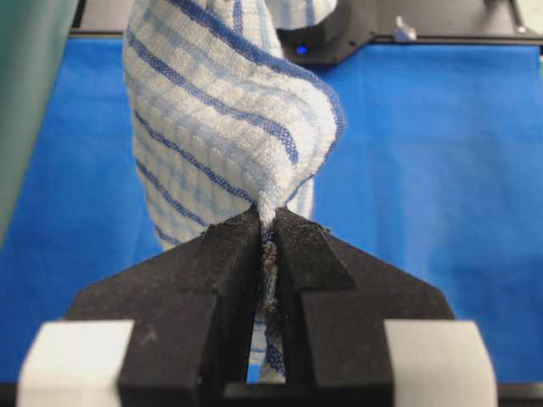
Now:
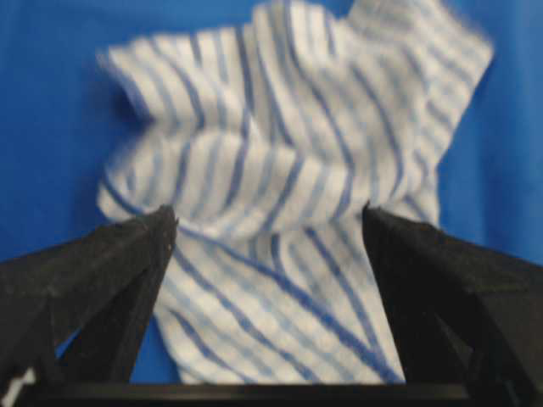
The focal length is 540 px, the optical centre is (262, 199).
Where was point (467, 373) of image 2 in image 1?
on the gripper
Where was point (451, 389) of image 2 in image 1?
on the gripper
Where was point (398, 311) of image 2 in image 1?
on the gripper
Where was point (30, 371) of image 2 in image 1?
on the gripper
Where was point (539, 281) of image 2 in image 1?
on the gripper
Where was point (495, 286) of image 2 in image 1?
on the gripper
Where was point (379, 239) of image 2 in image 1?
on the gripper
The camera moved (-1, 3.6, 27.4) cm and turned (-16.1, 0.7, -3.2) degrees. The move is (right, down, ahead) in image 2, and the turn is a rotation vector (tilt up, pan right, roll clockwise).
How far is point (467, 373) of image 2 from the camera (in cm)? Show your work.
Match in image 1: it moves with the camera, so can't triangulate
Depth ≈ 9.5 cm
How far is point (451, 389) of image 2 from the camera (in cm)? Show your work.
Match in image 1: it moves with the camera, so can't triangulate
Depth ≈ 9.5 cm
